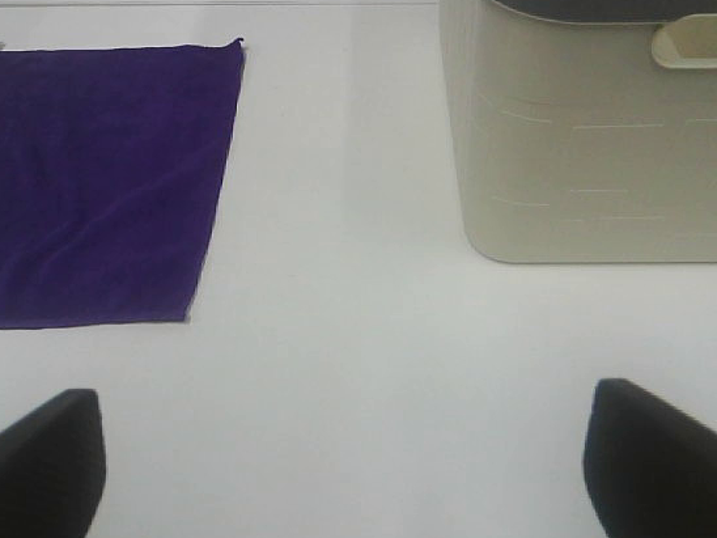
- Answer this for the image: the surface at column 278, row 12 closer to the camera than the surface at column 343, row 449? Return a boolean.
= False
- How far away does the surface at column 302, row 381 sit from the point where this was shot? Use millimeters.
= 401
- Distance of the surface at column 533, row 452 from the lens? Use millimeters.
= 374
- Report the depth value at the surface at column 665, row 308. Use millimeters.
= 435
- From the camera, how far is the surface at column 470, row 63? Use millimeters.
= 376
